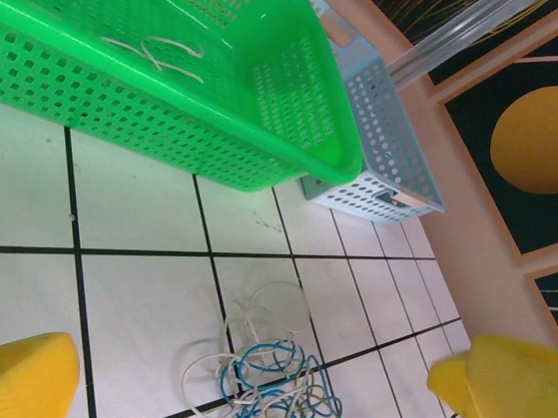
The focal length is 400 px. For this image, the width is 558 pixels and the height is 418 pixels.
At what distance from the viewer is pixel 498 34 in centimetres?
71.3

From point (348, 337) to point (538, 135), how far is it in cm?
51.6

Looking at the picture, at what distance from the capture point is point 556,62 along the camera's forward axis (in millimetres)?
655

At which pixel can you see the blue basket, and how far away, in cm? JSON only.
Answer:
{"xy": [387, 157], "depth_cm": 59.1}

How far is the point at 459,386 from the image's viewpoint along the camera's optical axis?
0.719 feet

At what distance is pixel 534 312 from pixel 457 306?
0.373 feet

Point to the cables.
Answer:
(262, 392)

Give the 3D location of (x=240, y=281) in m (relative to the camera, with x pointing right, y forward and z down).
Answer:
(-0.030, 0.306, 0.057)

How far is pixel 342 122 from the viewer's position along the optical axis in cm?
35.3

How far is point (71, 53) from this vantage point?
0.523 ft

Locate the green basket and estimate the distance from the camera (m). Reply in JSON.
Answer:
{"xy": [147, 79], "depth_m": 0.180}

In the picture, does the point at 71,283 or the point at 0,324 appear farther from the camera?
the point at 71,283

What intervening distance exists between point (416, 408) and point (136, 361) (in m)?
0.327

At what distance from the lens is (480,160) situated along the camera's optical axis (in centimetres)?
71.1

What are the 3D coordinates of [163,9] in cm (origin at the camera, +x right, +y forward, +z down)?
(-11.3, 37.8, -19.4)

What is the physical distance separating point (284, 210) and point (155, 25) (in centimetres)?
21.3

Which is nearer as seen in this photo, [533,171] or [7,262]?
[7,262]

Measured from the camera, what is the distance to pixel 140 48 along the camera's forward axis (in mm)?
329

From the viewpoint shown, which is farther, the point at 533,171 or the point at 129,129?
the point at 533,171

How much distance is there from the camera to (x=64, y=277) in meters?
0.209
